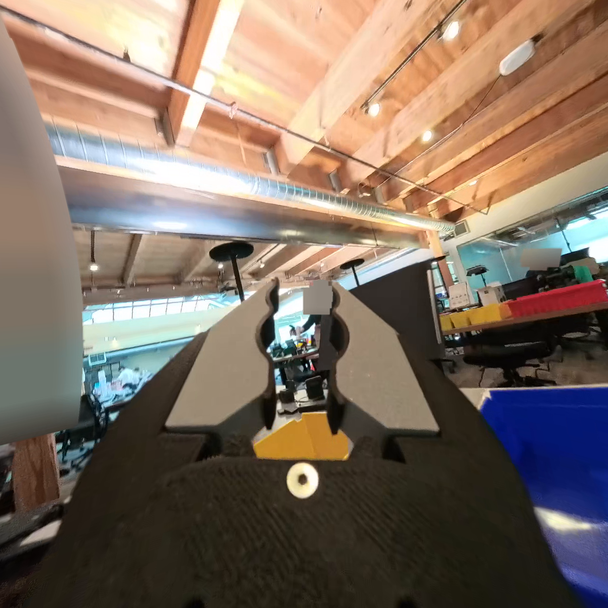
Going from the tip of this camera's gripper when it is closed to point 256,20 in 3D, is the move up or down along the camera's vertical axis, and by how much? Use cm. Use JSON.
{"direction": "up", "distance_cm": 219.3}

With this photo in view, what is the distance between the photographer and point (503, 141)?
4.430 m

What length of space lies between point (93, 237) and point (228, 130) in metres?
3.104

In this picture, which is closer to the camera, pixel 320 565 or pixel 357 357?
pixel 320 565

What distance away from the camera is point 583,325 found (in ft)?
4.583

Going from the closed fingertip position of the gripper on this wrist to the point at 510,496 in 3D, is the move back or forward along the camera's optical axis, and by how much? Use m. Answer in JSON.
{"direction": "back", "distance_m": 0.101}

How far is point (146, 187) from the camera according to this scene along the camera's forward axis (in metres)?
2.631

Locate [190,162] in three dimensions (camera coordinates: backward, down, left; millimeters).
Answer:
(-2311, -1284, 1025)

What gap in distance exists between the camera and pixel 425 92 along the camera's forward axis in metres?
3.006

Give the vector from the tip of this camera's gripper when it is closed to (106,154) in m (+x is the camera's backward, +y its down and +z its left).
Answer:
(-1.802, -1.132, 1.515)

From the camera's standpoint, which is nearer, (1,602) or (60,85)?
(1,602)

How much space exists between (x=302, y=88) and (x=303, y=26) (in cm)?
51.5

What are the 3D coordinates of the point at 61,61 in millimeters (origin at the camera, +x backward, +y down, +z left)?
(-1958, -1863, 1860)

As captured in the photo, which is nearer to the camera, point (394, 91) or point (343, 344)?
point (343, 344)

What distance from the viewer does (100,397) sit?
4.848m

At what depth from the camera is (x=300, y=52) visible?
7.493 feet

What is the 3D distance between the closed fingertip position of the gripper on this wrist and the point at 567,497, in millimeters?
458

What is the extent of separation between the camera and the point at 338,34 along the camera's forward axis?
2.211 m

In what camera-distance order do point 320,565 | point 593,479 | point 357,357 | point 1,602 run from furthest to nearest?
point 593,479
point 1,602
point 357,357
point 320,565

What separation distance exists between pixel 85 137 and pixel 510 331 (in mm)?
3379

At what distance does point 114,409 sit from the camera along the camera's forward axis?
3661 millimetres

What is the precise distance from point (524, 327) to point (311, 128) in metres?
2.698

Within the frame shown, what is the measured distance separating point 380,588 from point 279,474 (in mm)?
22

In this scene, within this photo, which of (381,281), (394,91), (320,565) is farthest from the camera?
(394,91)

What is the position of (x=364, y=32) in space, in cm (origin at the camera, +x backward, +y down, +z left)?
(-214.7, -228.5, -50.5)

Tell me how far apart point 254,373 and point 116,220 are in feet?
10.521

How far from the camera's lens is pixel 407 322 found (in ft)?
2.397
